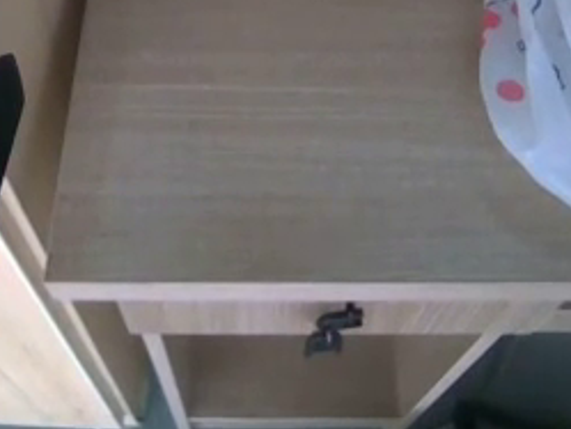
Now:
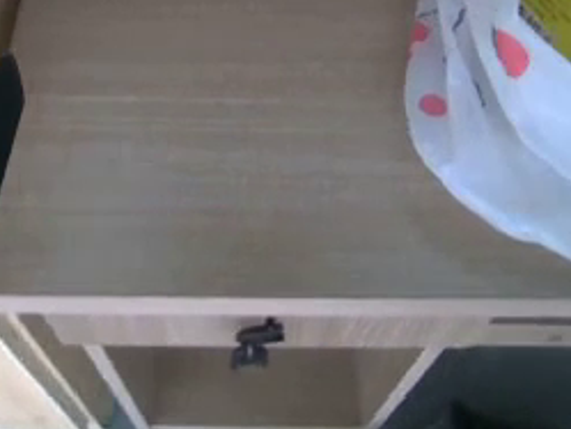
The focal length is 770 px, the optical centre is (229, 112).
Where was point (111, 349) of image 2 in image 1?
[168, 338]
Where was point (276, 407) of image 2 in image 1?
[311, 399]
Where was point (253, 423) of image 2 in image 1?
[289, 415]
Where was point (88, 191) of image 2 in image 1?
[169, 179]
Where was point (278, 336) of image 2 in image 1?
[357, 321]
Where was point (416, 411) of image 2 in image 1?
[447, 403]
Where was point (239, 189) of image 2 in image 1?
[319, 176]
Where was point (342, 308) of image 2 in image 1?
[427, 293]
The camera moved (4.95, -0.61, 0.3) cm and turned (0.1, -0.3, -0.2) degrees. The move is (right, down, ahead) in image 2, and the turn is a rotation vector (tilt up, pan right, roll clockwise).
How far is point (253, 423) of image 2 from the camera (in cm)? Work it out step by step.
Same point in image 1: (289, 415)
Lens distortion: small
With the camera's turn undone = (289, 415) rotated by (-0.1, 0.3, 0.2) degrees = (292, 417)
Disparity in x = 292 − 253 = 39 px
Pixels from centre = 292 − 229 = 63 px
Depth = (focal length × move right − pixels from centre × move ahead) ÷ disparity = (770 × 4.95 − 63 × 0.3) ÷ 39 = (3811.5 − 18.9) ÷ 39 = 3792.6 ÷ 39 = 97.2 cm
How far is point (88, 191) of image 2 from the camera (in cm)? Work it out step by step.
Same point in image 1: (169, 179)
Lens distortion: small
With the camera's turn undone = (169, 179) rotated by (-0.1, 0.3, 0.2) degrees = (173, 180)
Disparity in x = 173 − 88 = 85 px
Pixels from centre = 173 − 229 = -56 px
Depth = (focal length × move right − pixels from centre × move ahead) ÷ disparity = (770 × 4.95 − (-56) × 0.3) ÷ 85 = (3811.5 − (-16.8)) ÷ 85 = 3828.3 ÷ 85 = 45.0 cm
